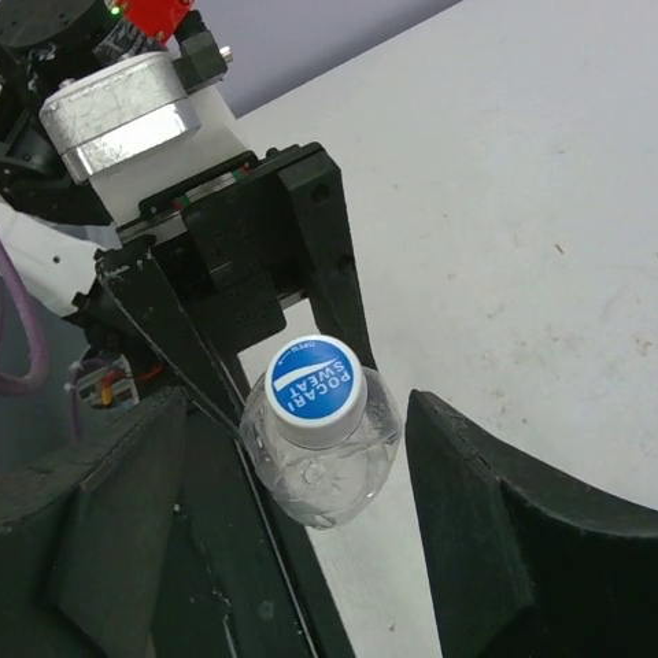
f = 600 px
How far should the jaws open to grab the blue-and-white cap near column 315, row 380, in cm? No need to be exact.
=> 3
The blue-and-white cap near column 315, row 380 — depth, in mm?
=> 173
